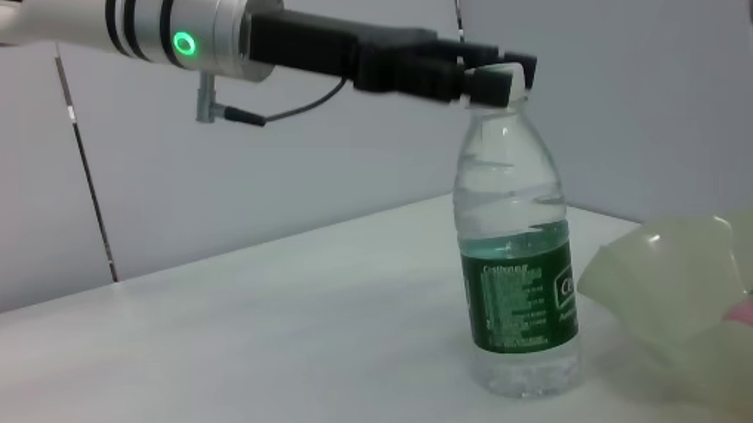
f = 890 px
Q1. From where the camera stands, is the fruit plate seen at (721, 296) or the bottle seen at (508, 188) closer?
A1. bottle

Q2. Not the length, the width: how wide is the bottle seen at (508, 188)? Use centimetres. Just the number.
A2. 5.7

